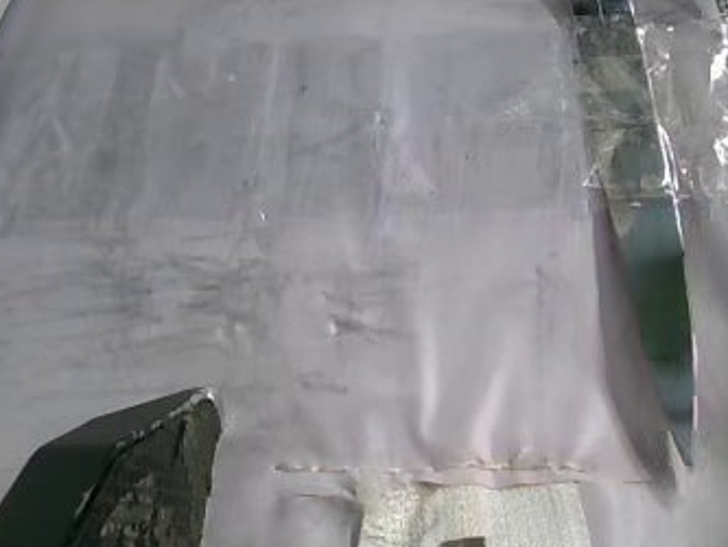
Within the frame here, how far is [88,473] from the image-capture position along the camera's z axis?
7.2 cm

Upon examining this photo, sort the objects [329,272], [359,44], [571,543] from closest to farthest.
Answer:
[571,543], [329,272], [359,44]

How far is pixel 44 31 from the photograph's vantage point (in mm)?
144

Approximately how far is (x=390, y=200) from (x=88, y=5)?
0.067 m

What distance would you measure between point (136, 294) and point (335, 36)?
54 millimetres

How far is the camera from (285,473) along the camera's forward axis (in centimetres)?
9.5

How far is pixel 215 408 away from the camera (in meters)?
0.097

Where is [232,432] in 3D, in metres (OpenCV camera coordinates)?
(-0.015, 0.018, 0.098)

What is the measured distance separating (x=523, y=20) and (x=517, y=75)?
0.013 metres

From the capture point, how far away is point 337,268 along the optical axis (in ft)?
0.361

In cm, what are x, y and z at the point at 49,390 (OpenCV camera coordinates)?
(-3.8, 1.4, 10.5)

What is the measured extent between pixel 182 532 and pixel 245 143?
5.9 cm

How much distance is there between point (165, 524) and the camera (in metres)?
0.082

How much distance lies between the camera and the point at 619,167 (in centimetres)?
11.7

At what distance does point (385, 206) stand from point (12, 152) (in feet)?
0.181

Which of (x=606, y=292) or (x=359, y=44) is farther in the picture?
(x=359, y=44)

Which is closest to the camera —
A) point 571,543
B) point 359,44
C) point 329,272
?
point 571,543

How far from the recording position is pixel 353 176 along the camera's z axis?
11.9 cm

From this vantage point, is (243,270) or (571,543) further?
(243,270)

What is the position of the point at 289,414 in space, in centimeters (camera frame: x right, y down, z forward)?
(-0.8, 1.6, 9.8)

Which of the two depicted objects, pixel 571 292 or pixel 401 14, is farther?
pixel 401 14

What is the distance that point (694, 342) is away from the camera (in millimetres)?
101

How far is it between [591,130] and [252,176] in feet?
0.157
